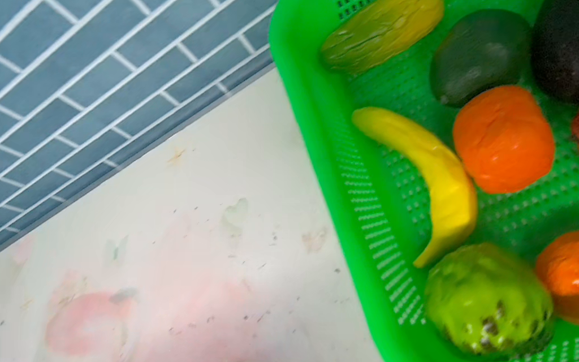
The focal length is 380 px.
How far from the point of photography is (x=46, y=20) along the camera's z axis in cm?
38.0

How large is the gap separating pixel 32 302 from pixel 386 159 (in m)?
0.556

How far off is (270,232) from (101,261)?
269 millimetres

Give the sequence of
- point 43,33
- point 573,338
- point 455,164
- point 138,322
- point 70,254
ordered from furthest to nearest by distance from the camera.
point 70,254 → point 138,322 → point 43,33 → point 455,164 → point 573,338

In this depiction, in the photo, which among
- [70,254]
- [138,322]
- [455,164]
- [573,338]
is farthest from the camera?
[70,254]

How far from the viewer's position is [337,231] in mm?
280

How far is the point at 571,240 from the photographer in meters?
0.274

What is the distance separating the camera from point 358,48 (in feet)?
1.286

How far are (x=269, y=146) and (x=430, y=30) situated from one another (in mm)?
198

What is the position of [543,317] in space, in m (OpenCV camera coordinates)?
(0.152, 0.078, 0.244)

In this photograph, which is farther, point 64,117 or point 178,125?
point 178,125

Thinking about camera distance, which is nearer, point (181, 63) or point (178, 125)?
point (181, 63)

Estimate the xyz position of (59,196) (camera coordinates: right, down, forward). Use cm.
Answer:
(-39.1, 2.6, 61.0)

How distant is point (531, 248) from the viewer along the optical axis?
12.35 inches

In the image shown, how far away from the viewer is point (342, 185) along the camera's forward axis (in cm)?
30.0

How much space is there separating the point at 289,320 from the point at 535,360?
0.652 ft

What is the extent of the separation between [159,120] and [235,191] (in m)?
0.179

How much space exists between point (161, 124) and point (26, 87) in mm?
173

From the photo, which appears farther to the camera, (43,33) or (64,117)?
(64,117)

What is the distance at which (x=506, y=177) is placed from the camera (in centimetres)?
28.4

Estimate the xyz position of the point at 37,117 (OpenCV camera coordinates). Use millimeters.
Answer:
(-330, -77, 472)

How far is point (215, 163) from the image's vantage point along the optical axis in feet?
1.580

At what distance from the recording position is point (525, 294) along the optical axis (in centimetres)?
24.3
